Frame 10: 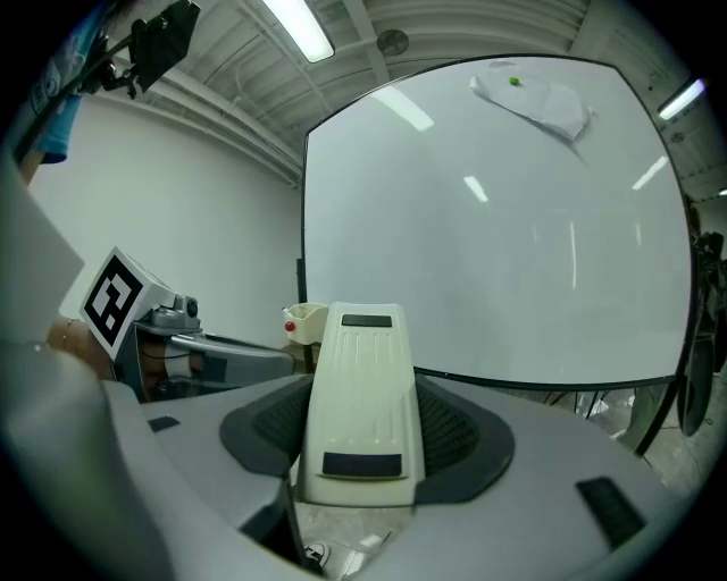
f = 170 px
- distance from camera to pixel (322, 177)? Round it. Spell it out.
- Fifty-five centimetres.
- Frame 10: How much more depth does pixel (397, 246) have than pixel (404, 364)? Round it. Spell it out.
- Thirty-three centimetres.
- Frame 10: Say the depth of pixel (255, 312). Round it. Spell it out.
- One hundred seventy-four centimetres.
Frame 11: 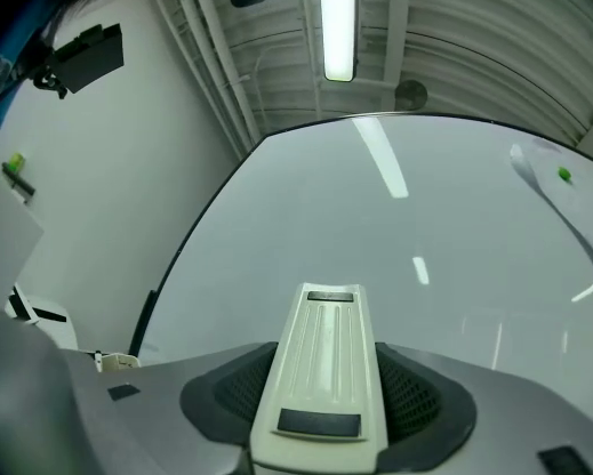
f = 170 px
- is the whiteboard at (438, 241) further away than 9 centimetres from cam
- Yes.
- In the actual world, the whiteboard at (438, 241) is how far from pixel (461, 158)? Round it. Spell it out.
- Seventeen centimetres.
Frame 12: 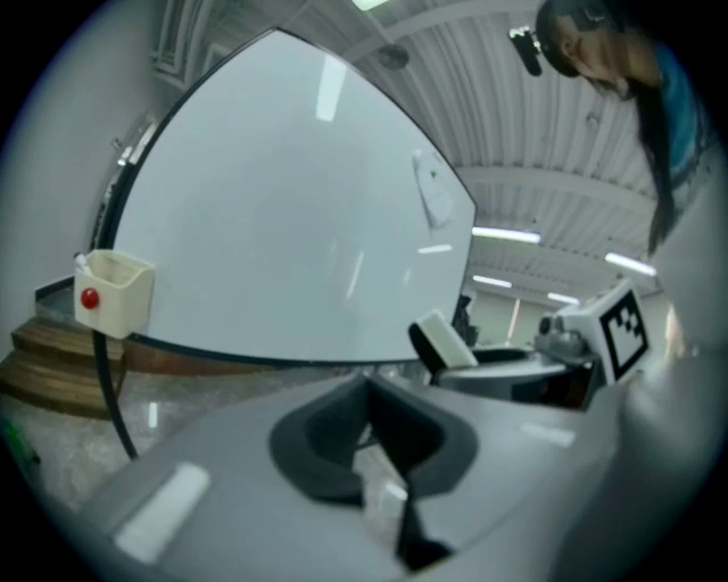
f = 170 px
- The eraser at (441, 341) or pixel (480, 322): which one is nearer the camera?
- The eraser at (441, 341).
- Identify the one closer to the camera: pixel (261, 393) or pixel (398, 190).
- Pixel (398, 190).
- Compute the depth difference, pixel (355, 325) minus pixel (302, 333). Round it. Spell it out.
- Nine centimetres.
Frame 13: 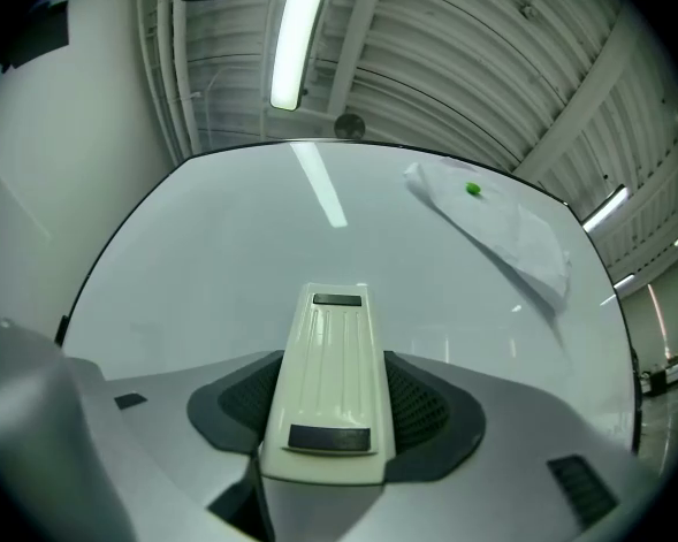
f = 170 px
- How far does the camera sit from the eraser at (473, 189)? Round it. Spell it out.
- Twenty-four centimetres.
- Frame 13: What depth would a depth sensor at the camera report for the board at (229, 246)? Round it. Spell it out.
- Nineteen centimetres.
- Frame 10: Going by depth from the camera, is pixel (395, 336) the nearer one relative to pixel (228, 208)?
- Yes.
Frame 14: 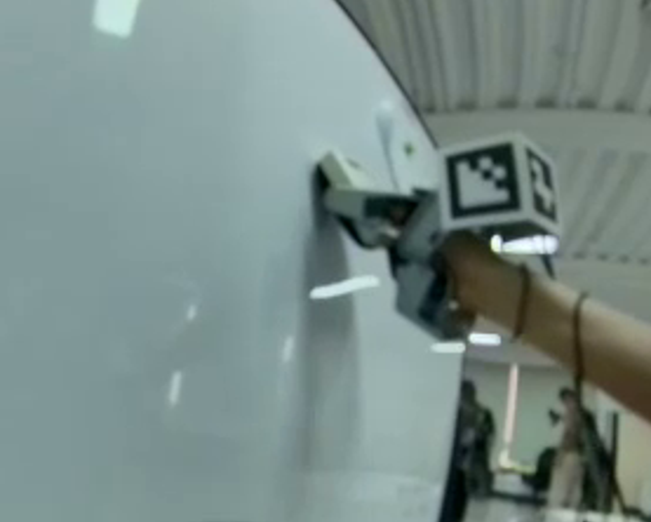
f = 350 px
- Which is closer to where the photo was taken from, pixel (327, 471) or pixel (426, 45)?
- Pixel (327, 471).
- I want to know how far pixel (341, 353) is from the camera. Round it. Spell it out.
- Forty-one centimetres.
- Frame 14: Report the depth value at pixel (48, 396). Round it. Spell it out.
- Fifteen centimetres.
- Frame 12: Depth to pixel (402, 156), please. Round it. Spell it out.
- Forty-eight centimetres.
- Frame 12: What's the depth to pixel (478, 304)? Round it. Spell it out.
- Four hundred ninety-four centimetres.
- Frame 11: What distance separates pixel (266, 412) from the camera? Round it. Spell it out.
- Six centimetres.
